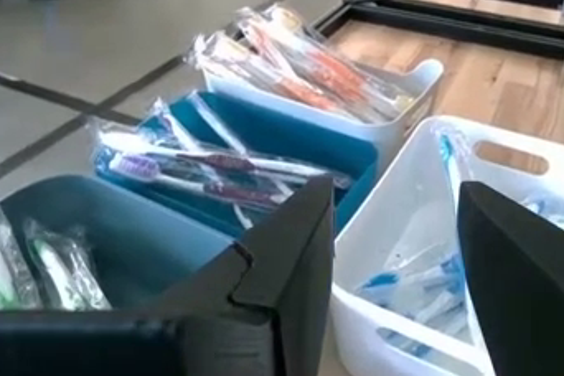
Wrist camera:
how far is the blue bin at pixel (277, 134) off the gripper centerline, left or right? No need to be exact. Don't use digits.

Left three inches.

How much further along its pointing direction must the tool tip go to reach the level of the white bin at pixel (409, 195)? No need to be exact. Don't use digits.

Ten inches.

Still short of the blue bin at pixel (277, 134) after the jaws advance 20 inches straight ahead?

No.

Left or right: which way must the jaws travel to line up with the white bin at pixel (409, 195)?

Right.

